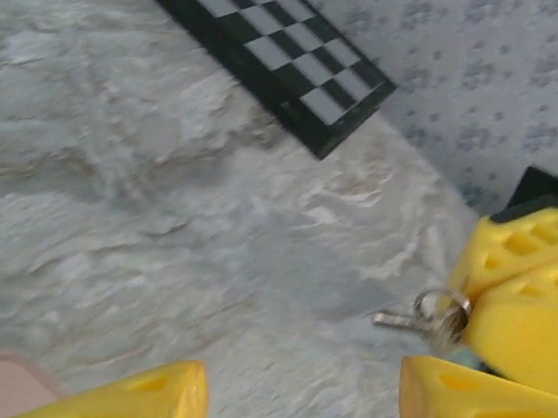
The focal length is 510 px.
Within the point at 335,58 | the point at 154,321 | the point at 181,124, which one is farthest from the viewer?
the point at 335,58

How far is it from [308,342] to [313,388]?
36mm

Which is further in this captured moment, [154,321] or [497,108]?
[497,108]

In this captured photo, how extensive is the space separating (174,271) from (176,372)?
295 mm

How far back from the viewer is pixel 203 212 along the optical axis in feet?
1.369

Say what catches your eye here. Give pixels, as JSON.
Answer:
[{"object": "key", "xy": [426, 317]}]

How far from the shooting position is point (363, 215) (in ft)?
1.717

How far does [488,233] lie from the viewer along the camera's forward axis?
14.8 cm

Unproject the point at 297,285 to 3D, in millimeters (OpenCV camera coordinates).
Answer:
(15, 63, 426)

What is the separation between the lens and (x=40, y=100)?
1.300 feet

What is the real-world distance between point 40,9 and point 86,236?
23.4 centimetres

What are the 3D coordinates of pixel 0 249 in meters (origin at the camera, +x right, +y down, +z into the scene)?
(-0.172, 0.025, 0.318)

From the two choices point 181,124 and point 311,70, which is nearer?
point 181,124

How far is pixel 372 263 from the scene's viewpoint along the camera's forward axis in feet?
1.607

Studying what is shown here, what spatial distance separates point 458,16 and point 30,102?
0.518m

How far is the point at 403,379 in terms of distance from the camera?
91 mm

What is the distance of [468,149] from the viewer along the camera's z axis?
0.705 metres

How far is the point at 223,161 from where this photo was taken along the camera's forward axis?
463 mm
